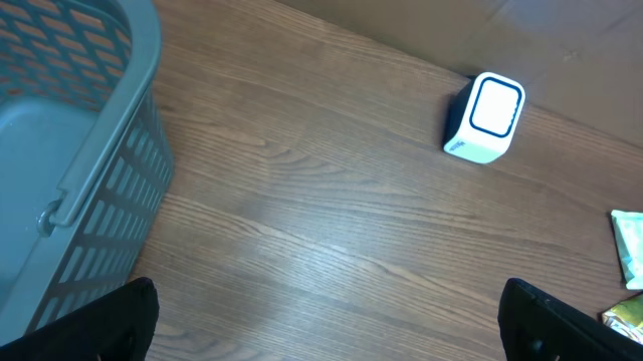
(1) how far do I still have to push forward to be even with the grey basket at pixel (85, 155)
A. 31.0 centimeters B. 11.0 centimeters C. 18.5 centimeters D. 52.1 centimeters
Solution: B
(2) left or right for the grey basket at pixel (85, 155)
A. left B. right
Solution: A
